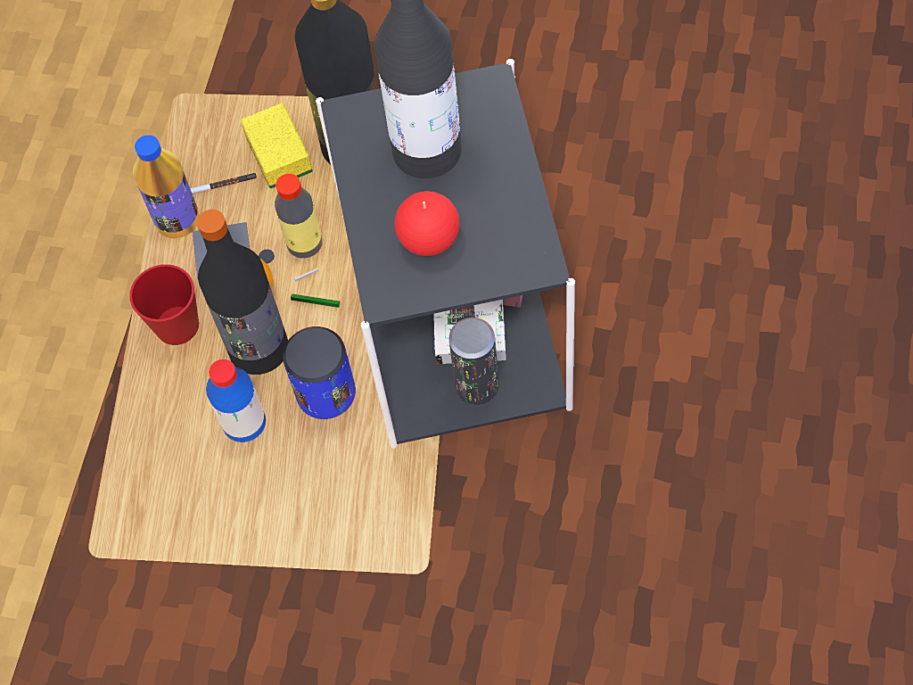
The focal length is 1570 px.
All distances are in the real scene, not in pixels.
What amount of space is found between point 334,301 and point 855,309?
0.647 meters

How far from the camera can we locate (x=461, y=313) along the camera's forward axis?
1.926 metres

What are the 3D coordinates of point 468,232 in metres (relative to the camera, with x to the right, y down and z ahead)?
(0.013, -0.116, 1.657)

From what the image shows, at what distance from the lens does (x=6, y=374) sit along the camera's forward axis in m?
2.794

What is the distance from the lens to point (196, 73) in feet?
10.083

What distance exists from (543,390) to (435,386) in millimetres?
132

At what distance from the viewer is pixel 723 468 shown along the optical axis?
185.1 centimetres

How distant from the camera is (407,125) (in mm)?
1606

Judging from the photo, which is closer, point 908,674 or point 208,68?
point 908,674

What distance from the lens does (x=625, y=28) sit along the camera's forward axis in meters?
2.155

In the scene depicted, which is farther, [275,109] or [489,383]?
[275,109]

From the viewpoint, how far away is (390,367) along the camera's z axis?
193.0cm

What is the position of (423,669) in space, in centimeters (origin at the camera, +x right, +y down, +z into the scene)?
(-3.8, 36.7, 176.3)

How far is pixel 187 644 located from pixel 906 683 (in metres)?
0.804

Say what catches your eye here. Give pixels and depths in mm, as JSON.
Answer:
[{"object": "can", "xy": [319, 372], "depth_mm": 1817}, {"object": "pen", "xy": [223, 183], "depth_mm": 2069}]

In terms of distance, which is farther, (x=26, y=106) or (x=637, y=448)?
(x=26, y=106)

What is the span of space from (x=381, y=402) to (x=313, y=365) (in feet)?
0.338

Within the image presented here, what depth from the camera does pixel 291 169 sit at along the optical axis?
205.2 centimetres
